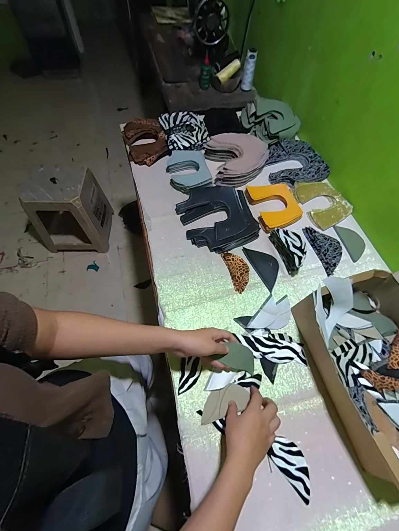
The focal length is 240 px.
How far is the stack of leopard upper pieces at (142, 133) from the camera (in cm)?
79.5
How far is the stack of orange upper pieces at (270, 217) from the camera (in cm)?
68.5
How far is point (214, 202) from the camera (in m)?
0.652
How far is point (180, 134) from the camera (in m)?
0.782
